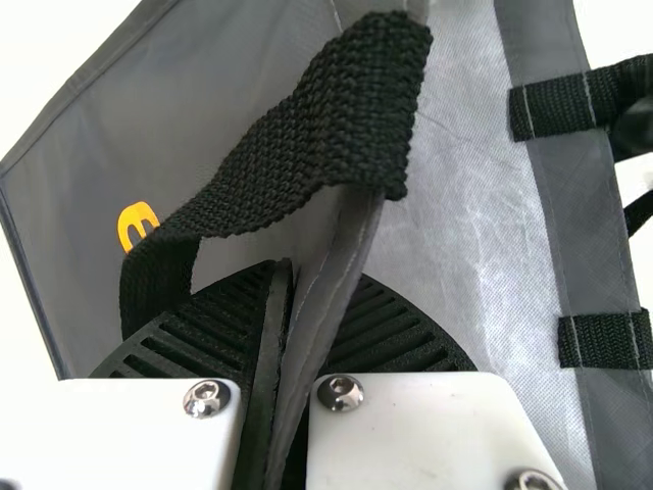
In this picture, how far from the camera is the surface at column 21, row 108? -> ~393 millimeters
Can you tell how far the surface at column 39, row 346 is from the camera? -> ~372 millimeters
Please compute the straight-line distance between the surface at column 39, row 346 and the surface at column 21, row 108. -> ~233 millimeters
